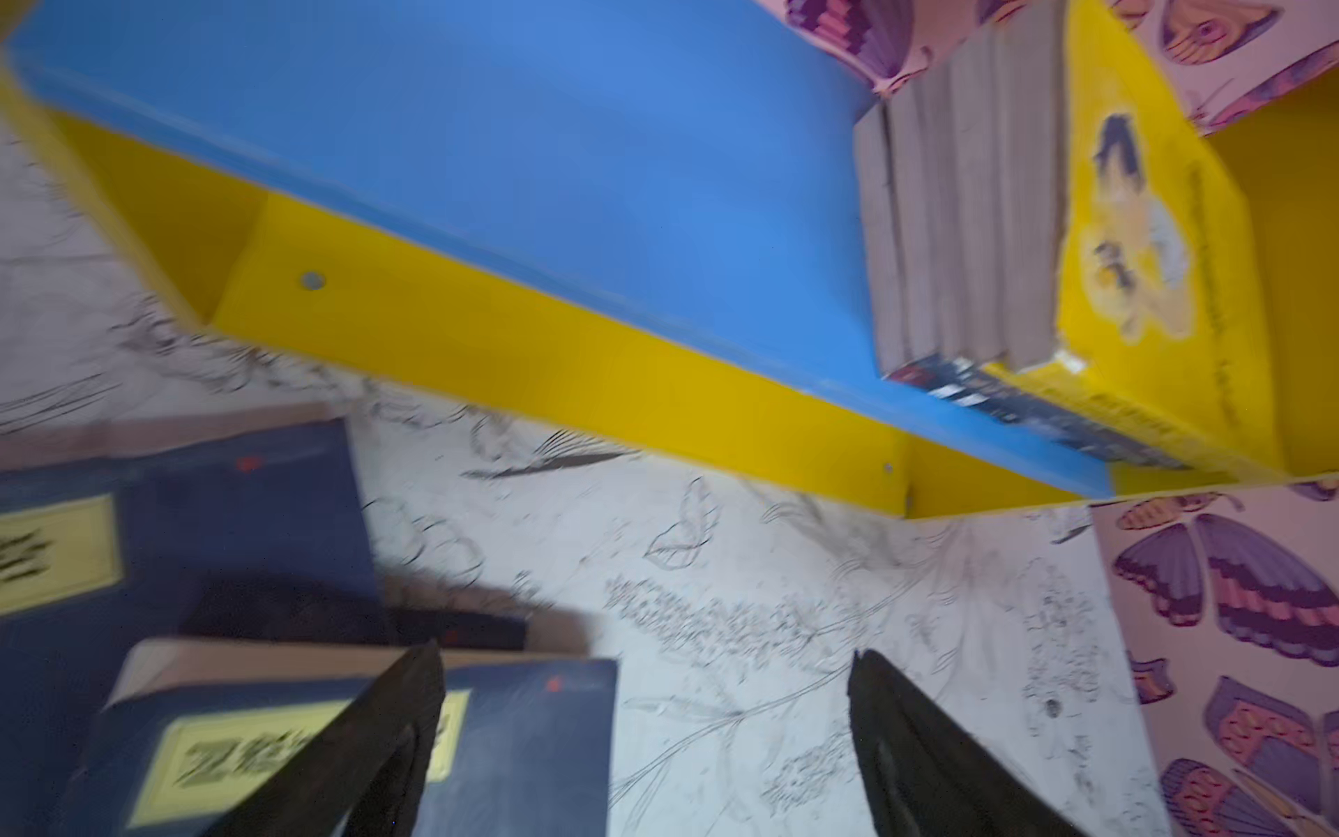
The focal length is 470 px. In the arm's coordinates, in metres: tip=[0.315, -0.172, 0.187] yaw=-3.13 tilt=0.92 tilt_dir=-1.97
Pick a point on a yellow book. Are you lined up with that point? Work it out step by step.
Yellow book: at (1155, 364)
Where the gripper would land if it went straight down: (484, 633)
Offset right in the picture: about 0.208 m
Offset up in the picture: about 0.092 m
Picture right, in the arm's axes = (cos(yaw), sin(yaw)) = (cos(-3.13), sin(-3.13)) = (-1.000, -0.012)
Picture up, in the arm's axes = (-sin(yaw), cos(yaw)) = (0.012, -1.000)
Move = offset right * picture right + offset up * picture up = 0.208 * (-1.000, -0.012) + 0.092 * (0.012, -1.000) = (-0.207, -0.094) m
New position = tip + move = (0.315, -0.172) + (-0.207, -0.094) = (0.108, -0.266) m
Distance to move = sqrt((-0.207)^2 + (-0.094)^2) = 0.227 m
Lined up (within 0.02 m)? 0.227 >= 0.02, so no
